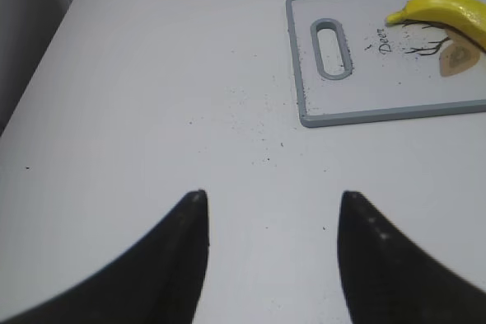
Query: What direction, left or right, puts the gripper in line with the banana at pixel [471, 16]?
Result: My answer: right.
Query: Tell me whether the banana at pixel [471, 16] is above or below the gripper axis in the wrist view, and how far. (Unit: centimetres)
Result: Around 1.4 cm up, I think.
